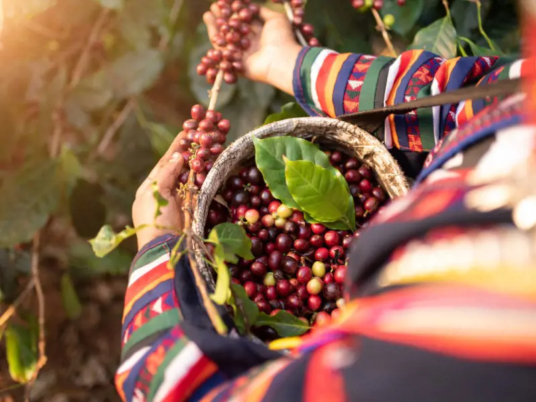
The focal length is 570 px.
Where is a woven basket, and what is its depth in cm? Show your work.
Location: (307, 131)
Endpoints: (200, 191), (377, 139)
Size in the image = √((377 - 200)² + (191 - 139)²) = 184 px
Actual size ≈ 19.8 cm
Depth = focal length · actual size / size in the image = 570 · 19.8 / 184 = 61.3 cm
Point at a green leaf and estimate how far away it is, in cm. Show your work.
Location: (277, 164)
Endpoints: (260, 170), (319, 149)
Size in the image = √((319 - 260)² + (170 - 149)²) = 63 px
Actual size ≈ 6.7 cm
Depth = focal length · actual size / size in the image = 570 · 6.7 / 63 = 60.6 cm
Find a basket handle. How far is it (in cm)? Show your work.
Location: (438, 100)
Endpoints: (339, 118), (520, 82)
Size in the image = √((520 - 339)² + (118 - 82)²) = 185 px
Actual size ≈ 16.3 cm
Depth = focal length · actual size / size in the image = 570 · 16.3 / 185 = 50.2 cm
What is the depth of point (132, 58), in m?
0.867
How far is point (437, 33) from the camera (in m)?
0.765
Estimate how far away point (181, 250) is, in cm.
54.5
